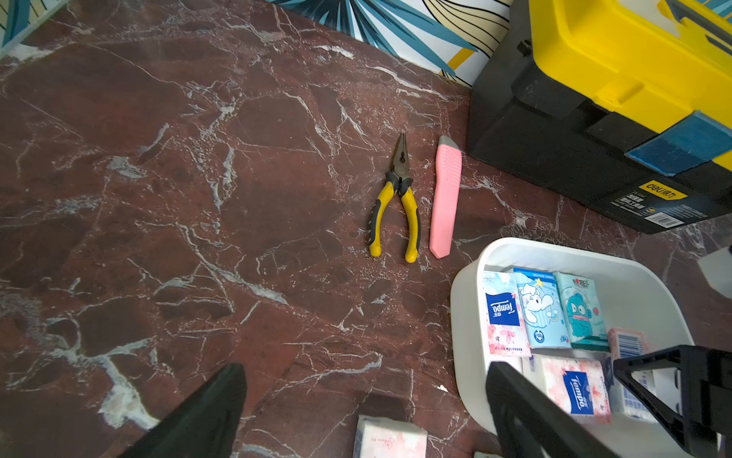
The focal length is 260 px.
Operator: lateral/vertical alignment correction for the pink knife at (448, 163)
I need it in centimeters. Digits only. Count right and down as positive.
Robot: 11, -1
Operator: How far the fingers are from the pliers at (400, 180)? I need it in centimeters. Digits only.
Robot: 23
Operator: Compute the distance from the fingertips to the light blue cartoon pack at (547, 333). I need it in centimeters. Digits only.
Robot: 24
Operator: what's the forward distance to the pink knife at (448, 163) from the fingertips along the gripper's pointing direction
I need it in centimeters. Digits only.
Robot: 26
